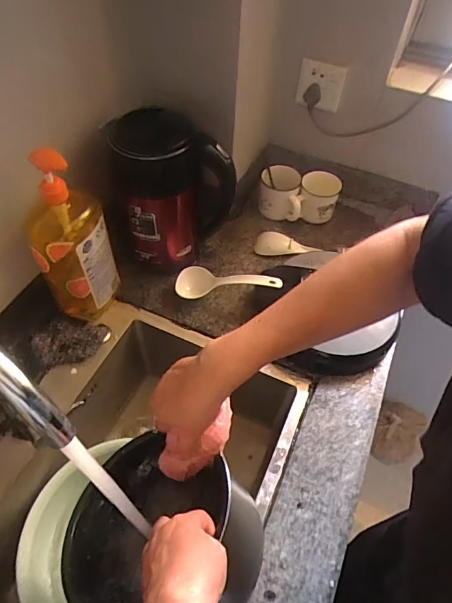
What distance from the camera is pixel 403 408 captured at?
57.51 inches

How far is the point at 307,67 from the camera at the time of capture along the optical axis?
2.658ft

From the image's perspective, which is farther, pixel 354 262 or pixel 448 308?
pixel 354 262

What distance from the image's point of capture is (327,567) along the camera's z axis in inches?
20.62

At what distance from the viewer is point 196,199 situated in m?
0.788

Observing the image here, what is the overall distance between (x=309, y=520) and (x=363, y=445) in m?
0.136

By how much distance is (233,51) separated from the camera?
3.035 feet

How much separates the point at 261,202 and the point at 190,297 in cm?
28.0

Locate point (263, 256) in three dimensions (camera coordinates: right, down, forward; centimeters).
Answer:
(7.4, -8.9, 83.4)

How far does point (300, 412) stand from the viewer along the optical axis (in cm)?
65.4

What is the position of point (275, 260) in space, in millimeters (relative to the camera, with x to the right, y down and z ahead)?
(98, -82, 826)

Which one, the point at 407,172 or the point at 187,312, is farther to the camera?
the point at 407,172

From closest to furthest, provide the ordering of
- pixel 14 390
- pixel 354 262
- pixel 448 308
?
pixel 14 390, pixel 448 308, pixel 354 262

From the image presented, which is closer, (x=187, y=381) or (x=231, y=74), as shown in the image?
(x=187, y=381)

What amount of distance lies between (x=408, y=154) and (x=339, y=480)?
65.2 centimetres

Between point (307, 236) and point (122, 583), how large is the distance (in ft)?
2.257

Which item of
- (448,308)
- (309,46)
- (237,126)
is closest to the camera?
(448,308)

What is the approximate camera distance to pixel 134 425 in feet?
2.541

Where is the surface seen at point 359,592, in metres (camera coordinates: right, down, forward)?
(0.245, 0.536, 0.771)

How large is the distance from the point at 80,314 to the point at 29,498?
29.7 cm

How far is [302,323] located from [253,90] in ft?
2.564

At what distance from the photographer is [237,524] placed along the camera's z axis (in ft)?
1.721

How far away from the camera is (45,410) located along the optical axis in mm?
317
